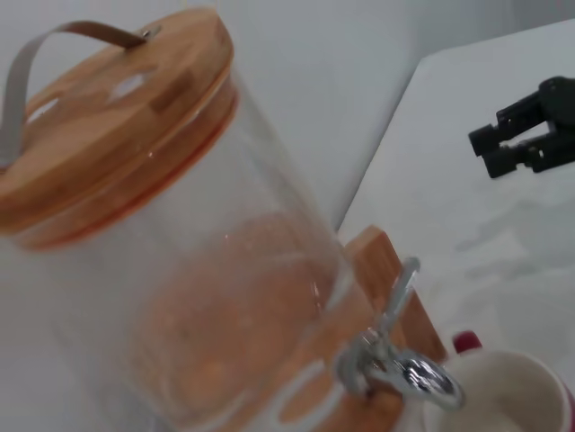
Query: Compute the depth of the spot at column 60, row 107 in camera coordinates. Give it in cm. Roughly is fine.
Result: 28 centimetres
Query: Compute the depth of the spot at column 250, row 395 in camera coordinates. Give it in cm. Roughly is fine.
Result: 34 centimetres
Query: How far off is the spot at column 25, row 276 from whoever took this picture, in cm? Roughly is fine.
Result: 34 centimetres
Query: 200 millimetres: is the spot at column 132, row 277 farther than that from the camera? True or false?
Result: true
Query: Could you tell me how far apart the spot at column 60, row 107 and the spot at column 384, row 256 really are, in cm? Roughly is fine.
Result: 24 centimetres
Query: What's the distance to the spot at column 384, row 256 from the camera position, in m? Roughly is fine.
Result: 0.40 metres
